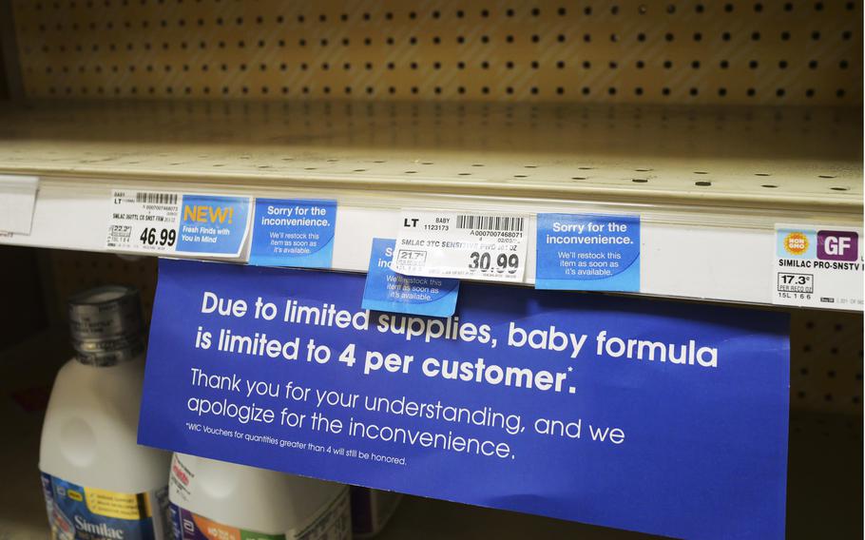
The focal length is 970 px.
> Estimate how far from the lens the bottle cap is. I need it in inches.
The camera is 22.4 in from the bottle cap.
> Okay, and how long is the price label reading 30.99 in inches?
It's about 2.3 in long.
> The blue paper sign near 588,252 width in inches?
Something like 1.7 in.
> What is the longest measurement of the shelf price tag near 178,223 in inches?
Around 2.6 in, longest side.
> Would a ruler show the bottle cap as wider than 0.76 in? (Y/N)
Y
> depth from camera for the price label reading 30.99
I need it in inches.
Its depth is about 16.9 in.
